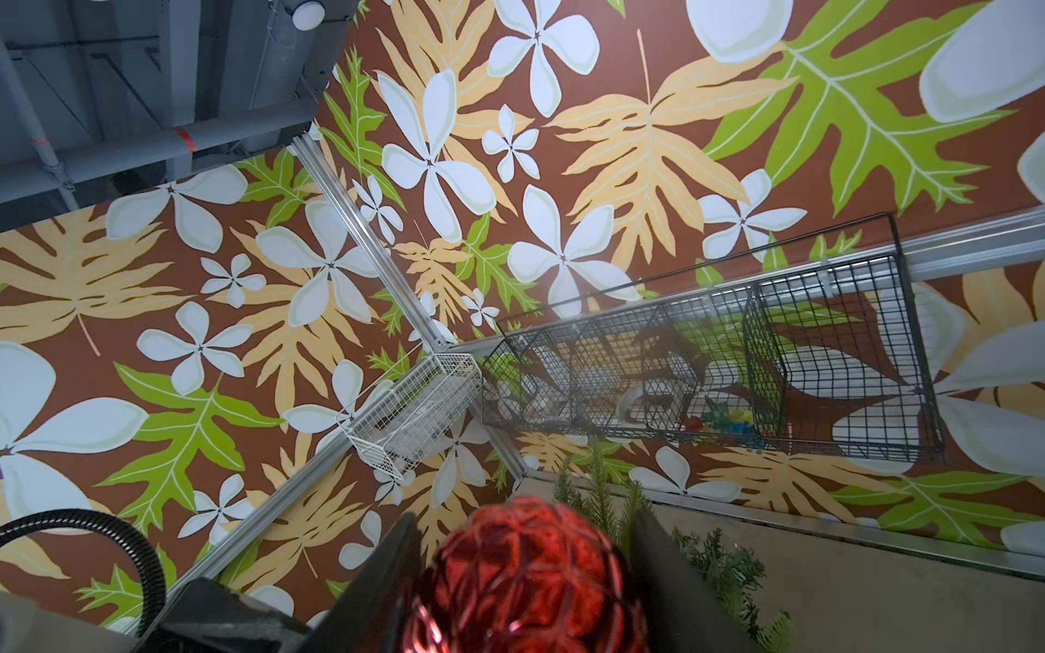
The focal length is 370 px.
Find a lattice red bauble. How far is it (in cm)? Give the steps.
Position in the image: (524, 581)
Edge pixels: (423, 575), (625, 575)
Size in pixels = 625 - 423 = 202 px
True size: about 4.3 cm
Distance from the camera = focal length * true size / size in pixels = 370 * 4.3 / 202 = 7.9 cm
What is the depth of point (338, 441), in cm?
74.4
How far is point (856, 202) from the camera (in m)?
0.345
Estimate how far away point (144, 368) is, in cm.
58.9
